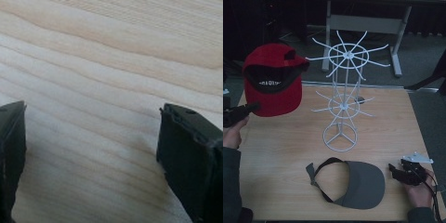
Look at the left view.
Can you see whether point (194,145) or point (172,2) is farther from the camera? Return JSON. -> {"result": "point (172,2)"}
closer to camera: point (49,140) or point (106,42)? Return JSON. -> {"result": "point (49,140)"}
How far is point (52,217) from where the picture was taken? I need it in centimetres. Round it. Return JSON. -> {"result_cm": 10}
How far is point (106,42) to point (63,136)? I need it in centimetres. Round it. Return JSON. -> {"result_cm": 5}
Work out how far point (172,2) is from point (62,198). I need it in centimetres. Round it. Return JSON. -> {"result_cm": 12}
